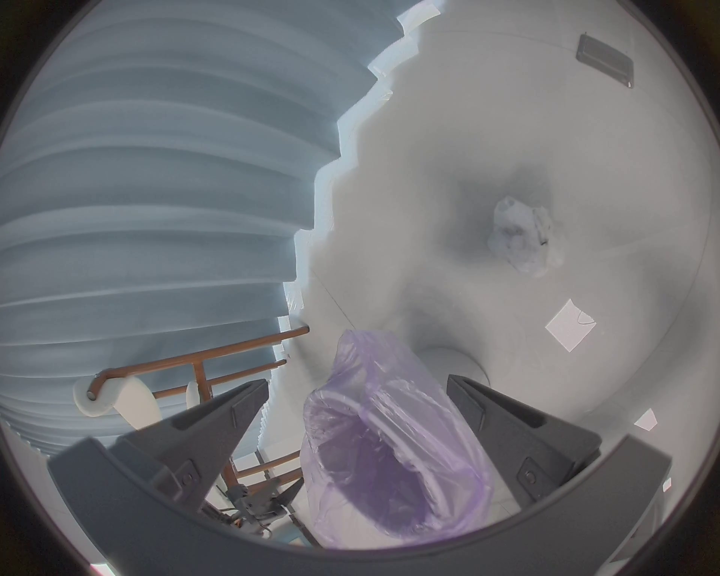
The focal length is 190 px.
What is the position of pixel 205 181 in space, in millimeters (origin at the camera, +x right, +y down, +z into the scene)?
(-350, -242, 334)

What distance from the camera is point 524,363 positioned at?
237mm

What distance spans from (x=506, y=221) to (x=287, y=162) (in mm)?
507

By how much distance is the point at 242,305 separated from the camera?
2.027 ft

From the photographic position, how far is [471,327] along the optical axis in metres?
0.301

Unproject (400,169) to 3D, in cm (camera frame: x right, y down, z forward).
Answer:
(8.5, -24.8, 36.3)

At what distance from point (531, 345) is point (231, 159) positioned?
2.306 ft

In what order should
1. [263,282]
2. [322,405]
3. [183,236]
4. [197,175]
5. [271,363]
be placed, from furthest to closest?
[271,363]
[263,282]
[183,236]
[197,175]
[322,405]

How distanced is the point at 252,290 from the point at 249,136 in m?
0.487

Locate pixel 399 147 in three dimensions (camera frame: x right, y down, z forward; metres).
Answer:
(0.086, -0.301, 0.356)

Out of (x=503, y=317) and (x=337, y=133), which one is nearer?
(x=503, y=317)

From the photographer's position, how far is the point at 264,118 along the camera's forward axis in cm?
29.7

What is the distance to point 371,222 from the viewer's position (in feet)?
1.425

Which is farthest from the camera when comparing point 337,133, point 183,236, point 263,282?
point 263,282

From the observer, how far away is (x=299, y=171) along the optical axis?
0.486m

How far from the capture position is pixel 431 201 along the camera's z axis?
329mm

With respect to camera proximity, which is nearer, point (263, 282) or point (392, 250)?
point (392, 250)

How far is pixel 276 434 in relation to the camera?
1.219m

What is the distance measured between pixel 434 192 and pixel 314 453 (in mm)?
489

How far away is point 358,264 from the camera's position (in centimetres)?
47.5

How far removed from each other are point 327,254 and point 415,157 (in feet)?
1.130

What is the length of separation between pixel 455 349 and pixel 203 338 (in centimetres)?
80.8

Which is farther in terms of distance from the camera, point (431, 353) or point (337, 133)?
point (337, 133)
